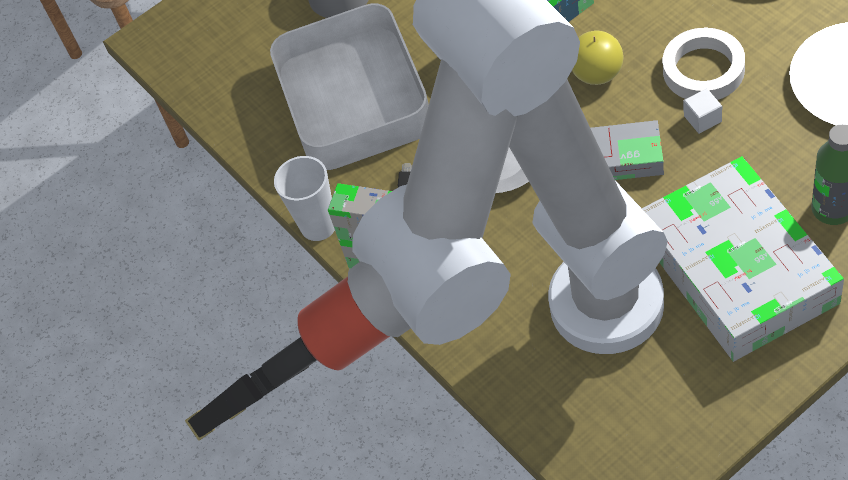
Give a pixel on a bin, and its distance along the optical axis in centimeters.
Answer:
[350,85], 213.7 centimeters

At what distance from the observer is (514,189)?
2001 mm

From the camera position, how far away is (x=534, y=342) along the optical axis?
1.871 meters

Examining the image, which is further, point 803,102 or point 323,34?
point 323,34

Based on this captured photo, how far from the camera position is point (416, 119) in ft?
6.684

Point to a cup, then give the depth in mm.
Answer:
[306, 195], 1998 mm

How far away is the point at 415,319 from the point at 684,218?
581mm

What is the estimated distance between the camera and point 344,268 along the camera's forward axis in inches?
77.70

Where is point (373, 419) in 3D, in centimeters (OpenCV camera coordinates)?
(-9.1, 32.2, 273.1)

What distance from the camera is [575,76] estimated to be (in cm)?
208.8

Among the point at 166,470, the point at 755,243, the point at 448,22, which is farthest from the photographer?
the point at 166,470

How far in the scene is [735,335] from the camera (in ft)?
5.803

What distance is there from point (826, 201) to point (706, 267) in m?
0.177

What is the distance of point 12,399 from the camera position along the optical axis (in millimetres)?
2870

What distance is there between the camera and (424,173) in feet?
4.589

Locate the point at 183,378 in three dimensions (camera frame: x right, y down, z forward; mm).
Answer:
(-448, 258, 2838)

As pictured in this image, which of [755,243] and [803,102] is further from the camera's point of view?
[803,102]

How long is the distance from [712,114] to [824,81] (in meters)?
0.164

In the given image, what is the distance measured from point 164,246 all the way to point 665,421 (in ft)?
4.837
